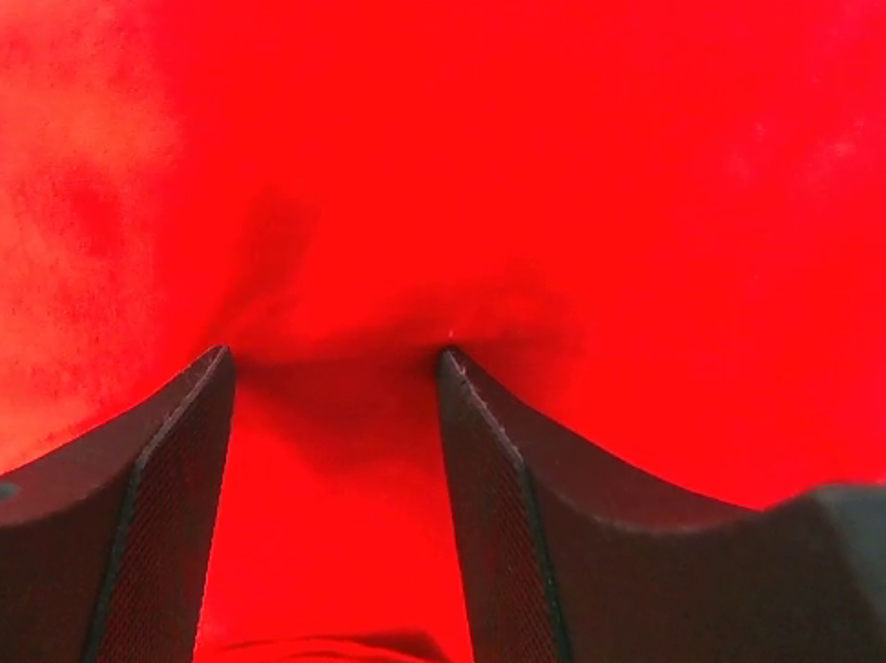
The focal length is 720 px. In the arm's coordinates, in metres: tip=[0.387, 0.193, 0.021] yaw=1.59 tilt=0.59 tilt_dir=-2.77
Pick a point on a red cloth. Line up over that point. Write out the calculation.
Red cloth: at (555, 101)
Where the gripper would land: (333, 364)
Gap right in the image ≈ 0.040 m
Gap up in the image ≈ 0.054 m
Image right, in the arm's axes = (cos(yaw), sin(yaw)) = (cos(1.59), sin(1.59)) = (-0.019, 1.000)
Image up, in the arm's axes = (-sin(yaw), cos(yaw)) = (-1.000, -0.019)
Move = gap right × image right + gap up × image up = 0.040 × (-0.019, 1.000) + 0.054 × (-1.000, -0.019) = (-0.055, 0.039) m
Goal = tip + move = (0.387, 0.193) + (-0.055, 0.039) = (0.332, 0.232) m
Length of the move = √((-0.055)² + 0.039²) = 0.067 m
Lined up already (within 0.02 m)? 0.067 ≥ 0.02, so no
